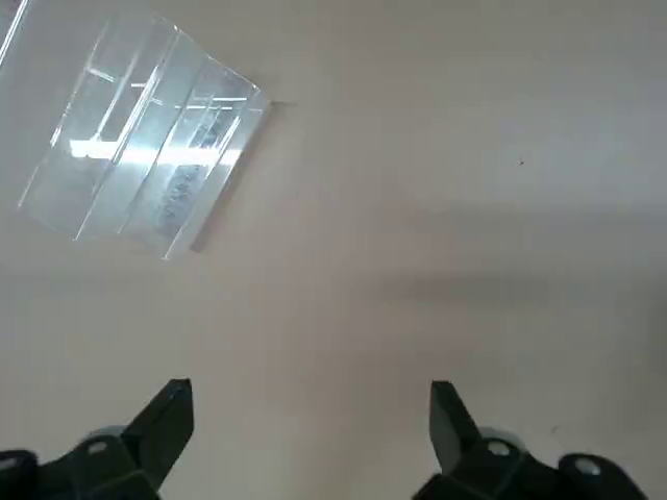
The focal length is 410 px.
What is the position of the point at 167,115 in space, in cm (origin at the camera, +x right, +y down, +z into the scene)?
(-20.4, -17.1, 48.7)

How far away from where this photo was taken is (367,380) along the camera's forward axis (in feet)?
1.929

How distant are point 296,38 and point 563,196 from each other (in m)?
0.407

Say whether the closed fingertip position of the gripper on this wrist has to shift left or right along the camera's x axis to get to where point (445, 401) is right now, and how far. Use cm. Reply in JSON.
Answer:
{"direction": "right", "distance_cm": 4.2}

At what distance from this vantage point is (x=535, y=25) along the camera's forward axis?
0.503 meters

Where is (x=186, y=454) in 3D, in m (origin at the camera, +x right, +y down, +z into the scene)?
(-0.230, 0.307, 0.618)

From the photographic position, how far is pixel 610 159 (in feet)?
1.727

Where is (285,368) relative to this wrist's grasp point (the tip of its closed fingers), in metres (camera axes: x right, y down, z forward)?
(-0.065, 0.113, 0.433)

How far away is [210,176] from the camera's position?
0.540 m

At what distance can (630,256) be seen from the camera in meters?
0.546

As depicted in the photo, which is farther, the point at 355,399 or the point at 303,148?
the point at 355,399

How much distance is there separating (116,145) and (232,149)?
0.452ft

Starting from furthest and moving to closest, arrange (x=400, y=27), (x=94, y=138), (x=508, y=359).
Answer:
1. (x=508, y=359)
2. (x=400, y=27)
3. (x=94, y=138)

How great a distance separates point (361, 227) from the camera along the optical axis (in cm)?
55.2

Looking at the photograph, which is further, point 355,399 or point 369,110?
point 355,399

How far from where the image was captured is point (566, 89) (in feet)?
1.686

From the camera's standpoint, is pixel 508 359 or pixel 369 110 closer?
pixel 369 110

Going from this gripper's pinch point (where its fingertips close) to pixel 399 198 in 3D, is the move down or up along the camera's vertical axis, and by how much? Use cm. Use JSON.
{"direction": "up", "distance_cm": 12.8}

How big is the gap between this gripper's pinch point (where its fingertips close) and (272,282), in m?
0.420

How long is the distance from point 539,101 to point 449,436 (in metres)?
0.527

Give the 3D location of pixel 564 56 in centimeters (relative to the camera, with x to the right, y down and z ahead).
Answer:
(29.0, -25.3, 50.8)

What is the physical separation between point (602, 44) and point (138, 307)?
0.712 metres

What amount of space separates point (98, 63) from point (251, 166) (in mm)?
206

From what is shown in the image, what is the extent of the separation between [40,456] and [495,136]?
822 mm

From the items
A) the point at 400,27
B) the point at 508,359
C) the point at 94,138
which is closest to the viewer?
the point at 94,138

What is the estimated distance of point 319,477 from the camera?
617mm

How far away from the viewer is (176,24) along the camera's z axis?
0.514 meters
